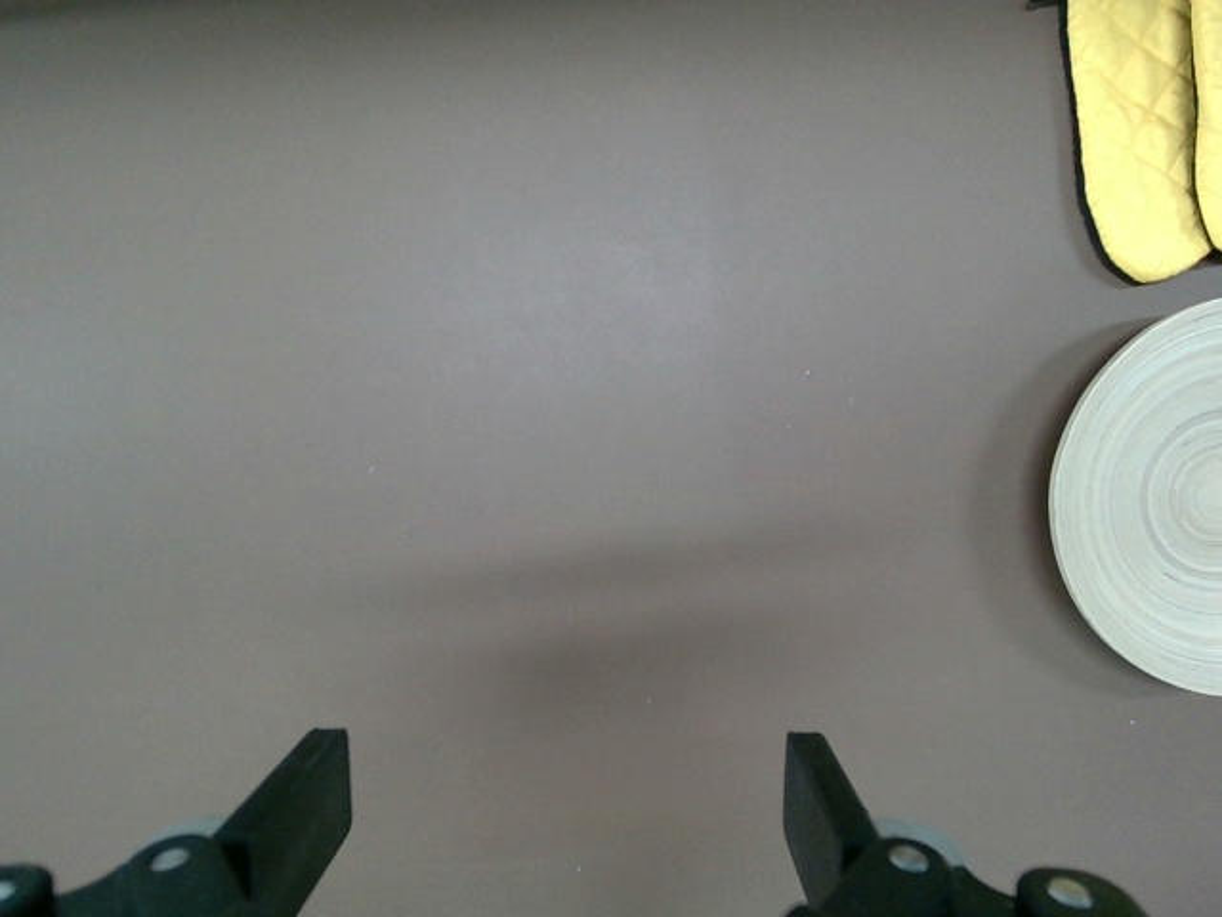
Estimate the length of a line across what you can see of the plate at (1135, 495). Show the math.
Real span: about 24.7 cm
Edge pixels: (1136, 339), (1136, 663)
Apparent span = 663 - 339 = 324 px
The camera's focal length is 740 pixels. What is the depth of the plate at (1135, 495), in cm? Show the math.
Distance = focal length * real span / apparent span = 740 * 24.7 / 324 = 56.4 cm
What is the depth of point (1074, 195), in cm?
54.5
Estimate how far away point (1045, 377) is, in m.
0.558
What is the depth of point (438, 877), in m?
0.589
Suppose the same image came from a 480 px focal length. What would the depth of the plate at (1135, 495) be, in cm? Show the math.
Distance = focal length * real span / apparent span = 480 * 24.7 / 324 = 36.6 cm
